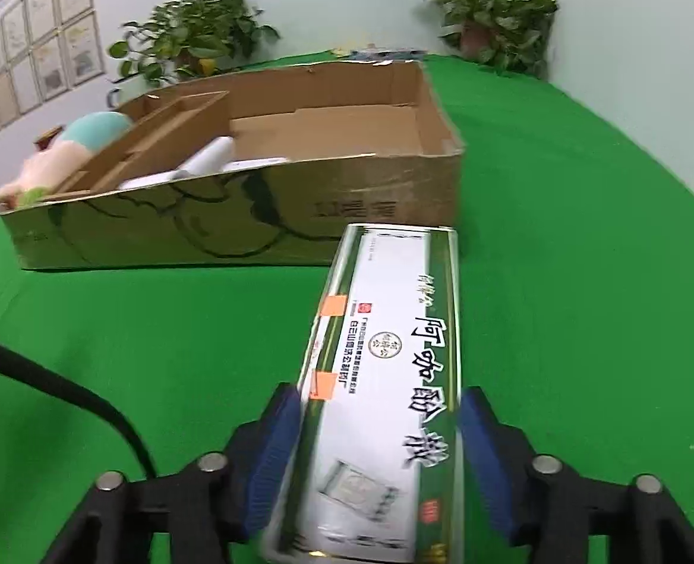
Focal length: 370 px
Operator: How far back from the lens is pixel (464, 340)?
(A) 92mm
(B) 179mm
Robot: B
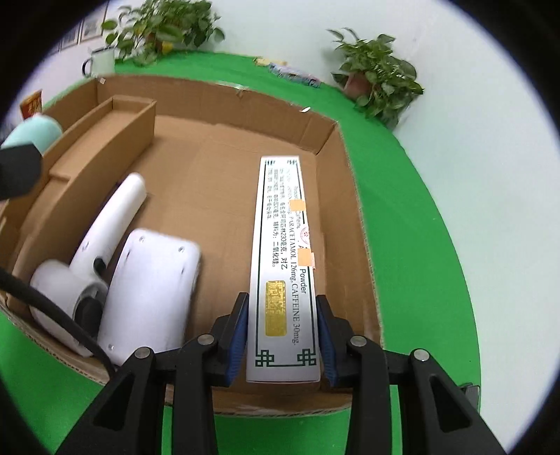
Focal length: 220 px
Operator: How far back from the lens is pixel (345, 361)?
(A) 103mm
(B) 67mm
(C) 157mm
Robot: B
